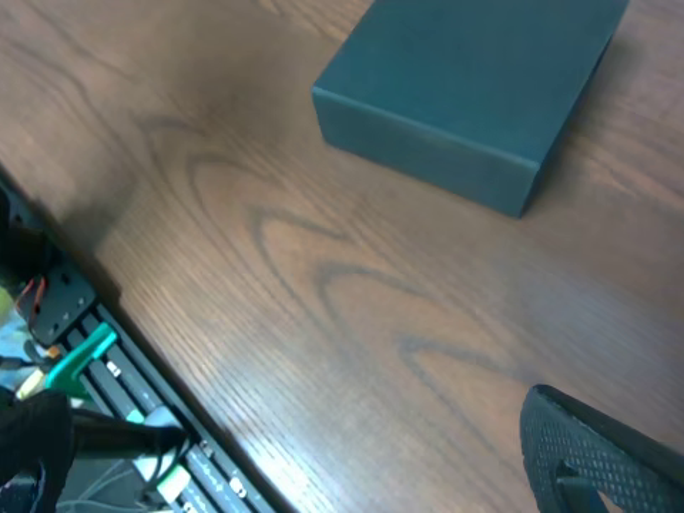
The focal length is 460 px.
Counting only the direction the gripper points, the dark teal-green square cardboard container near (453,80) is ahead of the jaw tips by 32.9 cm.
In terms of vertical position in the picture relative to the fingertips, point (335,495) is further down.
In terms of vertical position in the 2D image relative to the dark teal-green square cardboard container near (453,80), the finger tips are further down.
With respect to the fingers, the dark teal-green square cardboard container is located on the right.
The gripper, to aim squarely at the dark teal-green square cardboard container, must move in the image up.
